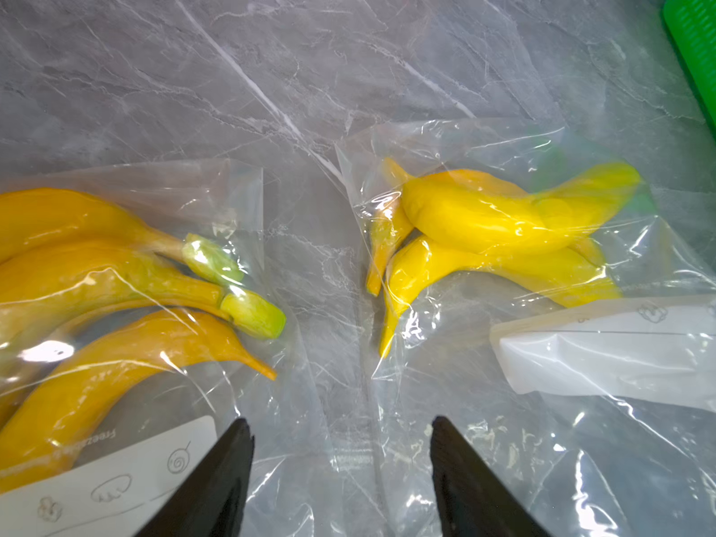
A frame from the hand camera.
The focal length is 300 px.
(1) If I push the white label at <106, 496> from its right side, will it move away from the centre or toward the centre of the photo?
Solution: Away from the centre.
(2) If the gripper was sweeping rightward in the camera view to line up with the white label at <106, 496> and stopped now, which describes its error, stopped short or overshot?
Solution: Overshot.
